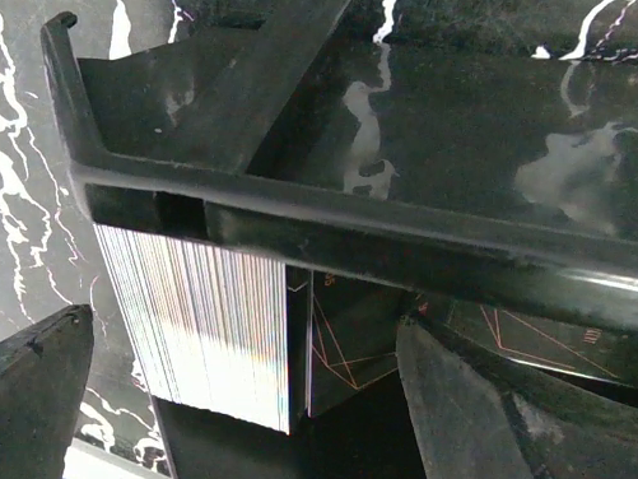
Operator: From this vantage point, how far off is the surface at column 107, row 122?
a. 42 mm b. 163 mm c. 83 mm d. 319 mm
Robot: c
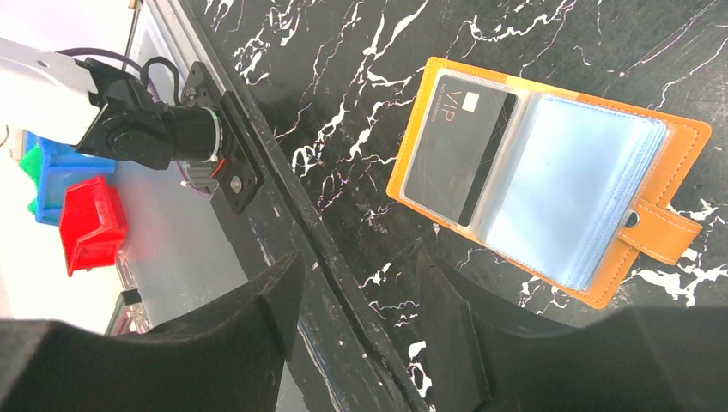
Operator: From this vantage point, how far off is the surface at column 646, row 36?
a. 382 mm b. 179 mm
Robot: b
